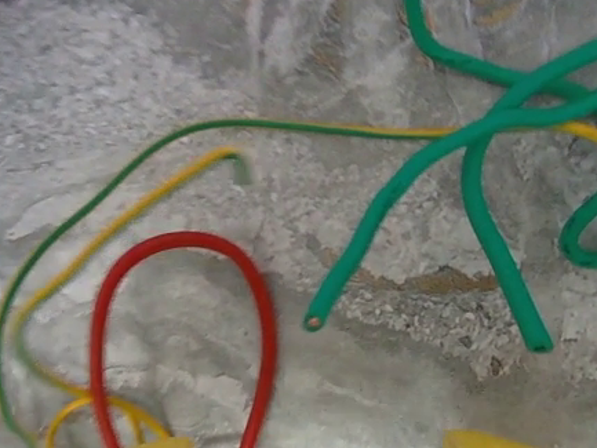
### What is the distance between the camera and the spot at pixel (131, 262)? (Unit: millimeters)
The spot at pixel (131, 262) lies at roughly 121 millimetres from the camera.

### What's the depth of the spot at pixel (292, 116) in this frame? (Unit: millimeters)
The spot at pixel (292, 116) has a depth from the camera of 107 millimetres.

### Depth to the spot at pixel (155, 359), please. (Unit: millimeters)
The camera is separated from the spot at pixel (155, 359) by 123 millimetres.

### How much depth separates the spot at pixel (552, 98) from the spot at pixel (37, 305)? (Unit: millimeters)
Along the optical axis, the spot at pixel (37, 305) is offset behind the spot at pixel (552, 98) by 45 millimetres.

